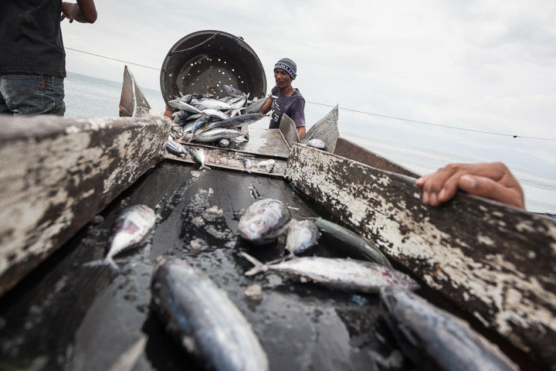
Input: How long is the large plastic bucket @ (211, 66) in reality?
a. 0.19 metres
b. 0.56 metres
c. 0.95 metres
d. 0.33 metres
Output: b.
Input: So how far away from us is the large plastic bucket @ (211, 66) in this picture?
a. 3.20 metres
b. 0.41 metres
c. 1.62 metres
d. 0.82 metres
Output: c.
